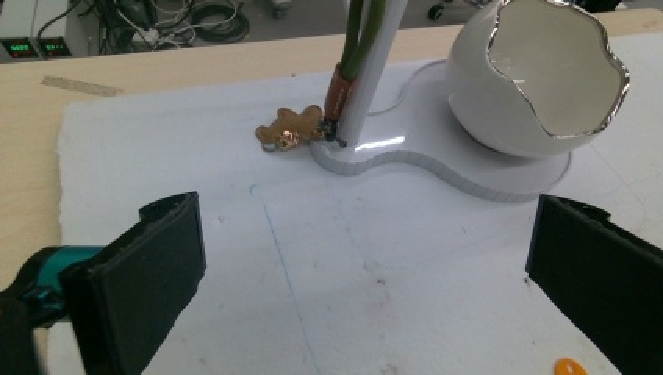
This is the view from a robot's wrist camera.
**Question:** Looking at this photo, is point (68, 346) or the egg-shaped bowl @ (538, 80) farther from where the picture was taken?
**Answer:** I'd go with the egg-shaped bowl @ (538, 80).

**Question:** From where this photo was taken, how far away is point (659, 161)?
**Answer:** Maybe 351 mm.

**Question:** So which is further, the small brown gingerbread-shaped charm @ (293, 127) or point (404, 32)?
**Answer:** Point (404, 32), I'd say.

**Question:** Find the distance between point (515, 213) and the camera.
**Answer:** Somewhere near 287 mm.

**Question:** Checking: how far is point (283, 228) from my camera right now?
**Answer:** It's roughly 246 mm from the lens.

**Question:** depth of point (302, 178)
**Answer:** I'd say 271 mm.

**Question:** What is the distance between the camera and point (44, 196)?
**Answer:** Somewhere near 249 mm.

